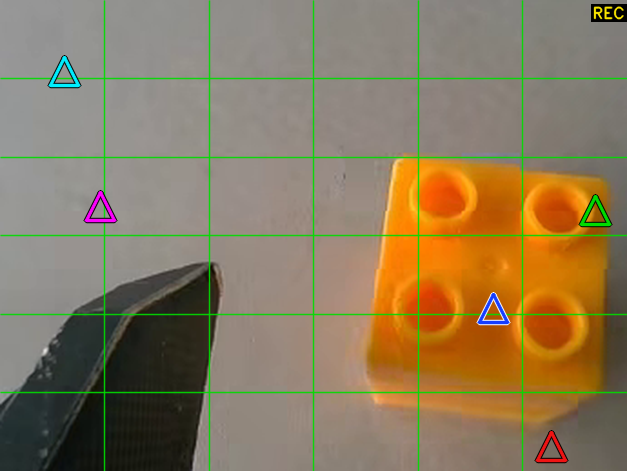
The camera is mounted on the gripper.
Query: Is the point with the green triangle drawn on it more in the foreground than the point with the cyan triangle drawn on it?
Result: yep
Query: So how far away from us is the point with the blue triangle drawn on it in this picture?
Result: roughly 9.6cm
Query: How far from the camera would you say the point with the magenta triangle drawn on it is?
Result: roughly 15.0cm
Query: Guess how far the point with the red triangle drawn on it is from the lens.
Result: roughly 11.9cm
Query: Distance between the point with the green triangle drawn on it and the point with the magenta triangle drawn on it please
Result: roughly 9.7cm
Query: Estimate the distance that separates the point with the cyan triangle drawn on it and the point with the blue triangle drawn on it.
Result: roughly 11.3cm
